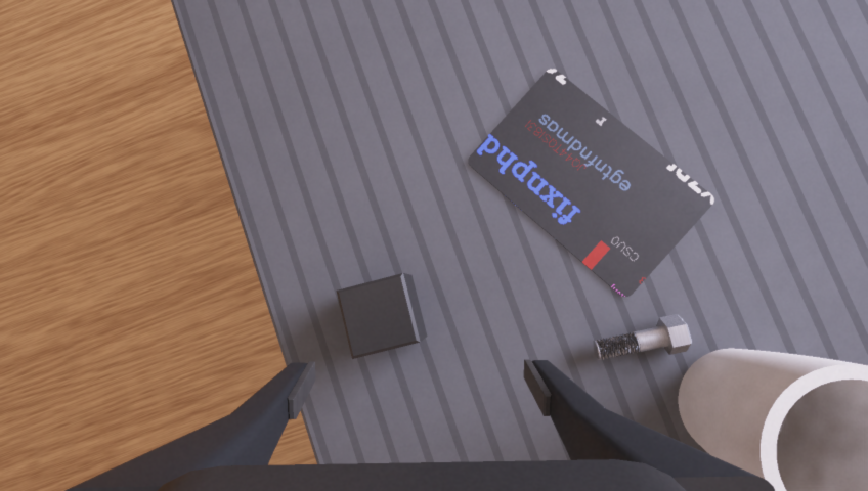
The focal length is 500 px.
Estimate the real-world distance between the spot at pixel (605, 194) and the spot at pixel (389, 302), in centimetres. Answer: 9.7 cm
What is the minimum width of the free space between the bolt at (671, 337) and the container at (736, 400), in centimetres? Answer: 0.7 cm
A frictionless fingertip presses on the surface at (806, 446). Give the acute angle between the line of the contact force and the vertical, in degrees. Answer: 86°
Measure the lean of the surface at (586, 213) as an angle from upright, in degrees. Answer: 90°
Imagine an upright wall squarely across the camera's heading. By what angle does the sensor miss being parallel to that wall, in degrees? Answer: 83°
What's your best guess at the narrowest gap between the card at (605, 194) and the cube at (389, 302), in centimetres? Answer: 5.0 cm
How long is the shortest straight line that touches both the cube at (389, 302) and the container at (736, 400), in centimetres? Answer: 9.8 cm
